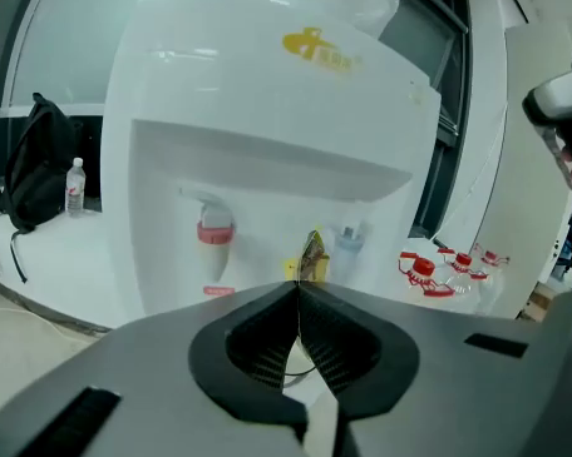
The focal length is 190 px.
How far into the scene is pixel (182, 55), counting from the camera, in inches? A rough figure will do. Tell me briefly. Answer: Pixel (182, 55) appears at a camera distance of 4 in.
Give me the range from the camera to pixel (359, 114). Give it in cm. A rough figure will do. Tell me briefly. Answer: Pixel (359, 114) has a depth from the camera of 14 cm.
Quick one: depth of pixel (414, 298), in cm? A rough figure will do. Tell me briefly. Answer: Along the camera's viewing axis, pixel (414, 298) is 47 cm out.
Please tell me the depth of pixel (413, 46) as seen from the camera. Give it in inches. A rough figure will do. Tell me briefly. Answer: From where the picture was taken, pixel (413, 46) is about 27 in away.
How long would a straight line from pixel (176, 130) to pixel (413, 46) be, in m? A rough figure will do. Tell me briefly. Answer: The estimated distance from pixel (413, 46) to pixel (176, 130) is 1.47 m.
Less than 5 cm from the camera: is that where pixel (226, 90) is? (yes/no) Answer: No
